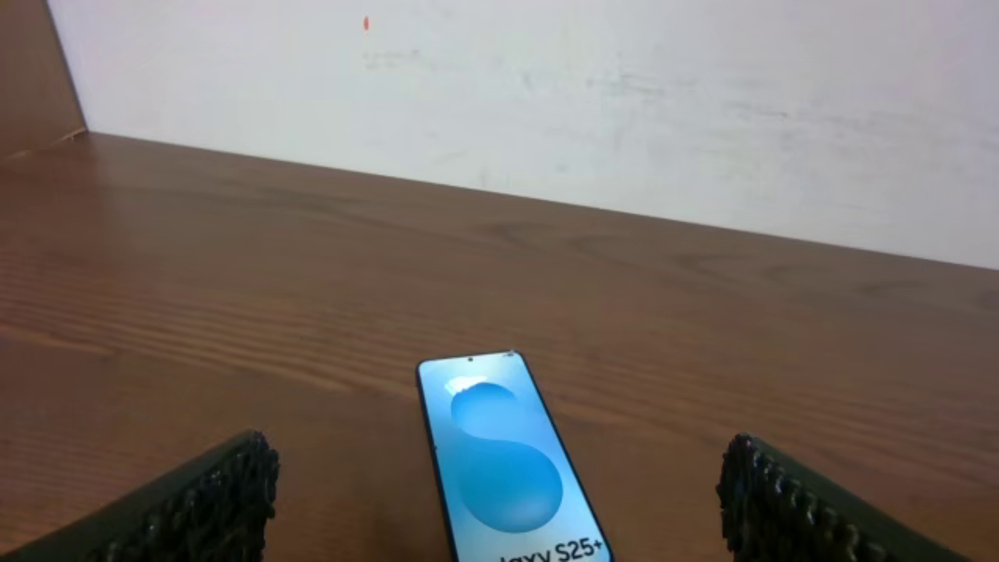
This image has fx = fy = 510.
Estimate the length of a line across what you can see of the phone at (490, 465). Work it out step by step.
Actual span ≈ 7.3 cm
Opposite edges: (437, 477), (564, 450)
Apparent span = √((564 - 437)² + (477 - 450)²) = 130 px
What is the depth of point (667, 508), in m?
0.28
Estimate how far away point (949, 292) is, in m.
0.54
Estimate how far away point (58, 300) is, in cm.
35.8
